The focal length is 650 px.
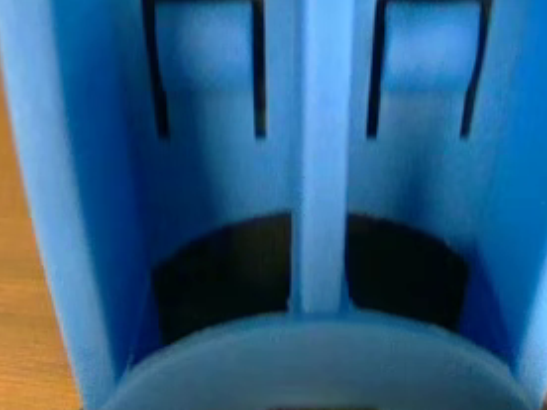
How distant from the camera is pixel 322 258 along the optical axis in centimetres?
6.4

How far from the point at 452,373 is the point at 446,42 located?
0.111 feet

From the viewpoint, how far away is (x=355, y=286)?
0.07 meters

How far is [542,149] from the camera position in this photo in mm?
63

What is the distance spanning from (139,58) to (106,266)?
0.070 feet

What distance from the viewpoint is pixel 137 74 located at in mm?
67

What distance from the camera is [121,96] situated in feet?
0.22

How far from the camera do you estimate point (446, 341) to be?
2.54 inches

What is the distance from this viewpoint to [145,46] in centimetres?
6.6

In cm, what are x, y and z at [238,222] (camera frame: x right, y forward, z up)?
(-0.4, 7.3, -0.2)

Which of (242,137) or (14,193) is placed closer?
(242,137)

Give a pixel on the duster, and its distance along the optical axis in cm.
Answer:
(318,177), 6.1 cm

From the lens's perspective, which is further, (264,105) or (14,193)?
(14,193)

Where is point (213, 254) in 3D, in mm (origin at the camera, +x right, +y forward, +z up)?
(-7, 74, -6)

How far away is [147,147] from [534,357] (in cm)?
4.7

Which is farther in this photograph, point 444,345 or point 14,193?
point 14,193

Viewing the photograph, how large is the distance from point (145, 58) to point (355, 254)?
0.03 m

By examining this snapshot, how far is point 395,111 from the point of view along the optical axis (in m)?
0.07
